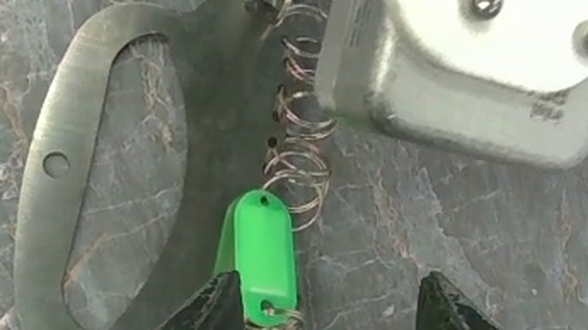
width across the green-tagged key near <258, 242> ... 2.7 centimeters
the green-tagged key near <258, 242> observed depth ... 24.9 centimeters
